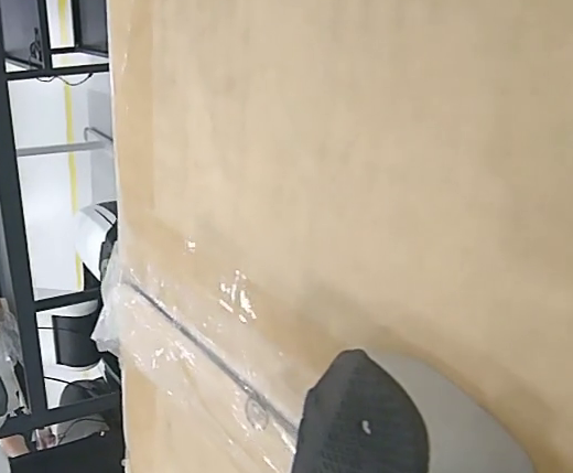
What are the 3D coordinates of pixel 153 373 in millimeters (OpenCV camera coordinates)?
(-48, 53, 191)

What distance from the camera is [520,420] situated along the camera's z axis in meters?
0.096

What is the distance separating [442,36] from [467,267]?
0.037m

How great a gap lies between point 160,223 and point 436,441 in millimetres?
113

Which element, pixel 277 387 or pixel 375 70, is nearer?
pixel 375 70

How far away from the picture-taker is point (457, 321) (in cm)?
10.2

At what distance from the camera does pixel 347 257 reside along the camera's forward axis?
0.117 meters

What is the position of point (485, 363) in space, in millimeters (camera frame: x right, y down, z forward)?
(34, 23, 99)

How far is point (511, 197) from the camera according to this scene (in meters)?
0.092

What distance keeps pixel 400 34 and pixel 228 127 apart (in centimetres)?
4.9

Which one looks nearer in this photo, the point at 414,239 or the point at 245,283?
the point at 414,239

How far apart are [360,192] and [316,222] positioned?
0.013m

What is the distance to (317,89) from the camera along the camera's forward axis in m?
0.116

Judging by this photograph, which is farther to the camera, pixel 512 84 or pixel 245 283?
pixel 245 283

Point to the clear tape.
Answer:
(205, 363)

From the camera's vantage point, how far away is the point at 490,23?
0.090 m

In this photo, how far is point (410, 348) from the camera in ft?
0.359

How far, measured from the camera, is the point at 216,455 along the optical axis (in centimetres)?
16.9
